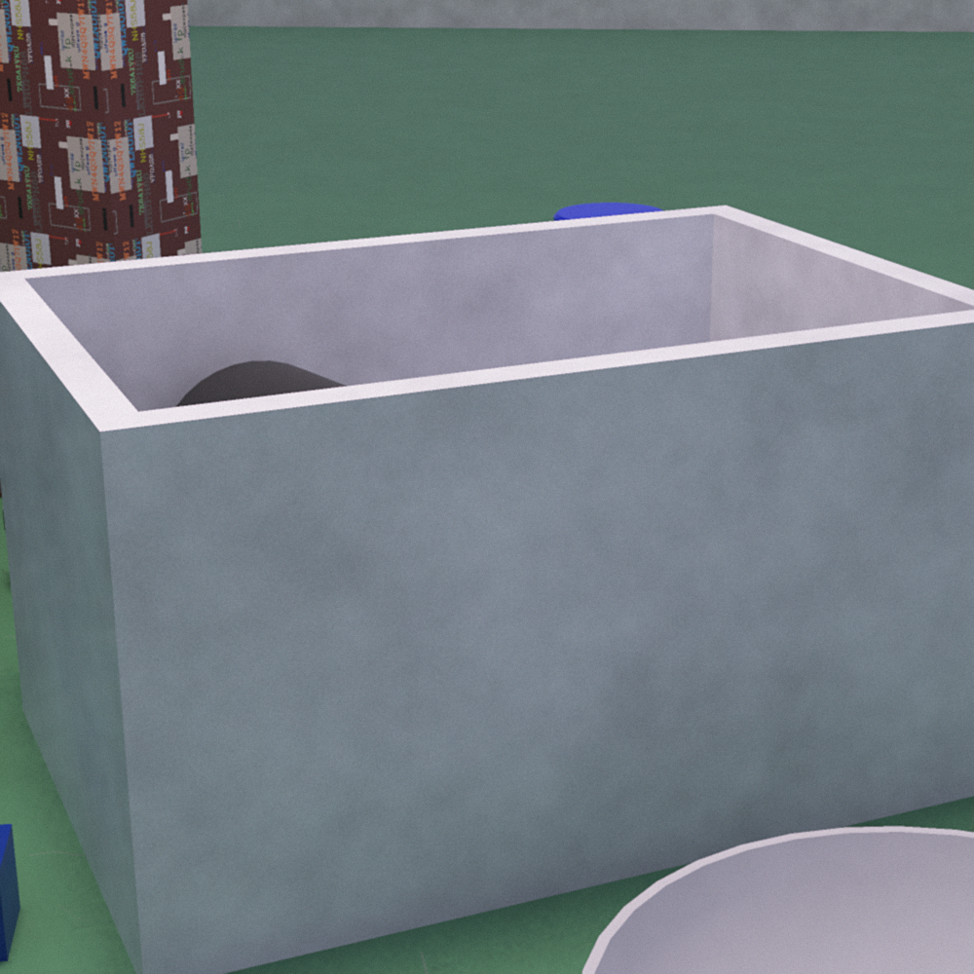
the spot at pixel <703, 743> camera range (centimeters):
59.5
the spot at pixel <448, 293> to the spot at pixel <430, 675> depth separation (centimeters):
17.1
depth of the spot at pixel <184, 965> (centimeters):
54.5
